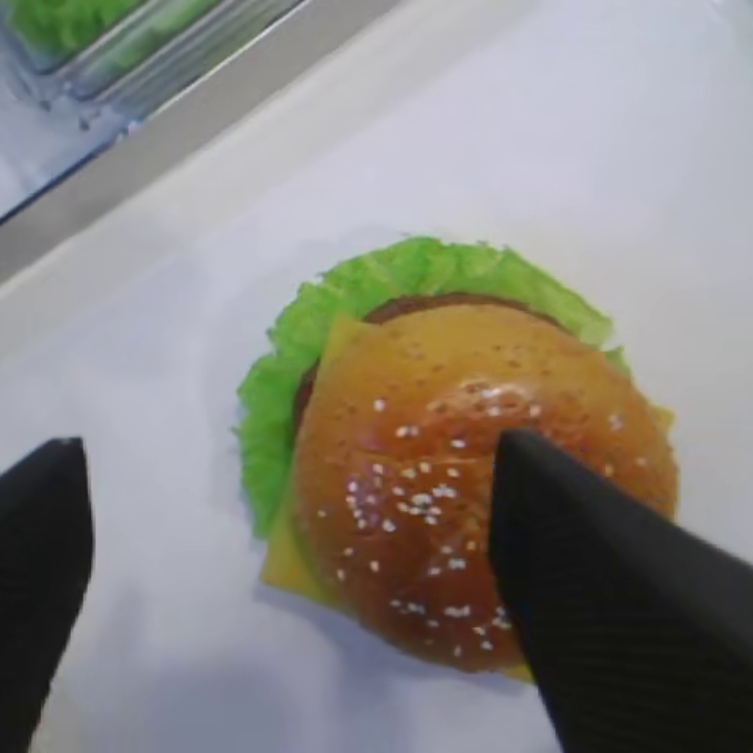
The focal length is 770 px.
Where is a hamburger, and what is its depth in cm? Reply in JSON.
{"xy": [424, 349], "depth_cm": 18.2}
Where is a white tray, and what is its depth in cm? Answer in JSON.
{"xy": [598, 137], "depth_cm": 24.1}
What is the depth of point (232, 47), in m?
0.24
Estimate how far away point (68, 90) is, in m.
0.22
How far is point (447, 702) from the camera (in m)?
0.25
